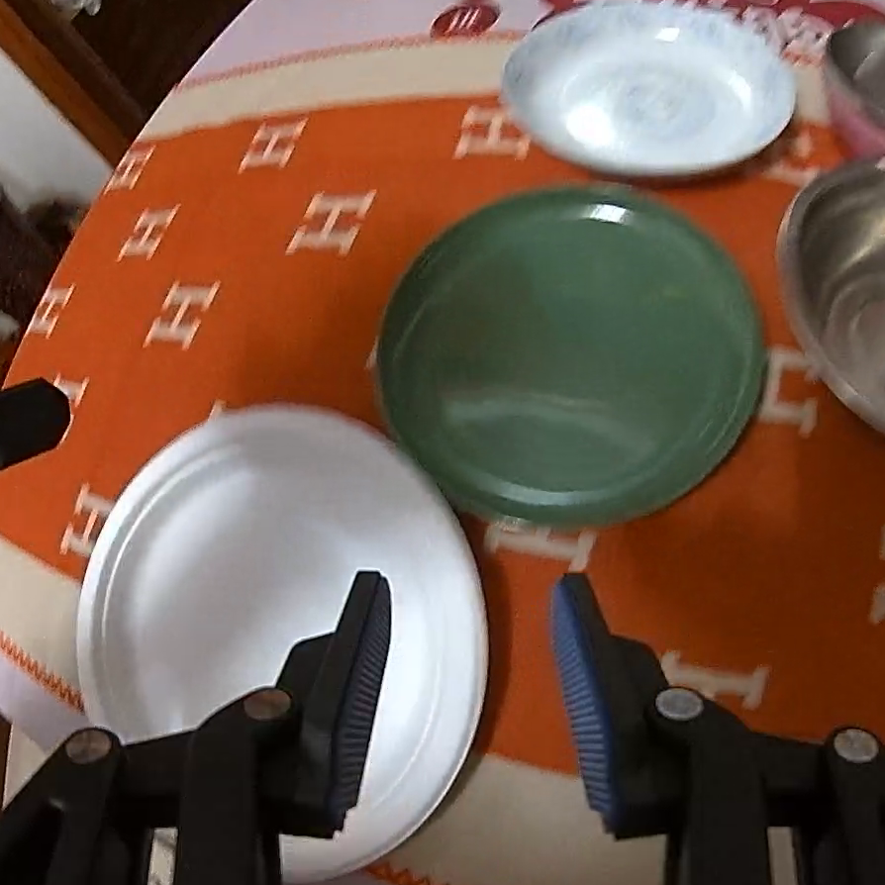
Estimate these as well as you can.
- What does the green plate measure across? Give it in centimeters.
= 17.7
